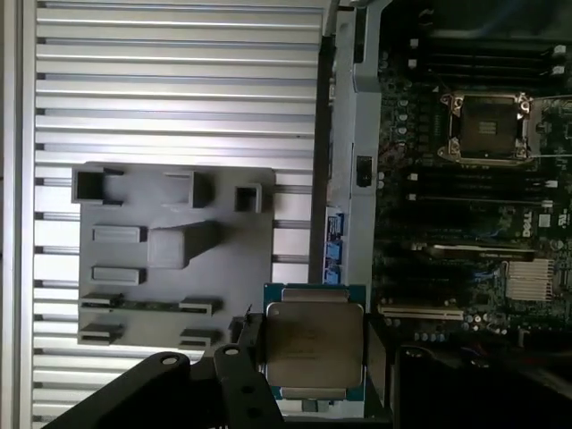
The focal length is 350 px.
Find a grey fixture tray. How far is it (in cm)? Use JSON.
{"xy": [241, 296], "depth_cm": 39.8}
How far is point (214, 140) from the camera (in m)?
0.397
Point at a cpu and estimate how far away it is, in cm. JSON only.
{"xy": [313, 343], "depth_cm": 15.5}
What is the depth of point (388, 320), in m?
0.373
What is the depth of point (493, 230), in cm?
37.6
